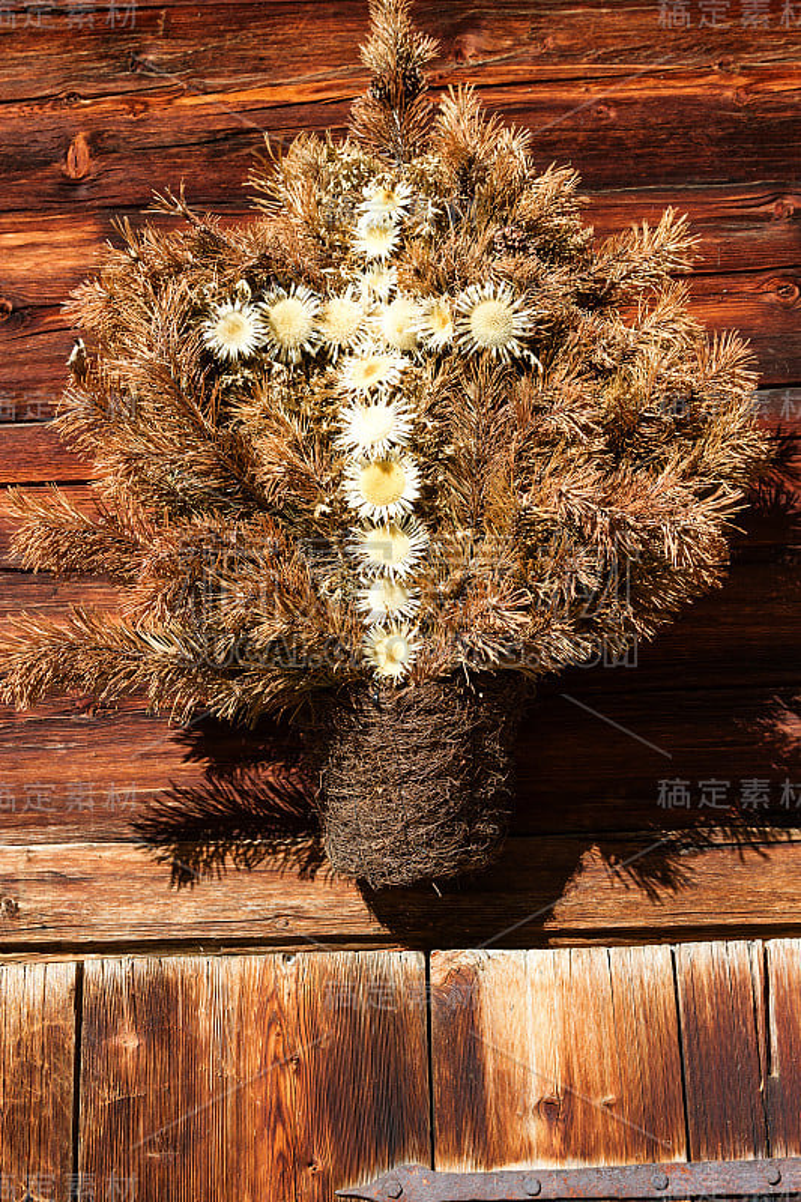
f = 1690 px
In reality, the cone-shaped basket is eighteen centimetres wide.
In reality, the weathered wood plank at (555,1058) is twenty-one centimetres wide.
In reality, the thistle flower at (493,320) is seven centimetres wide.
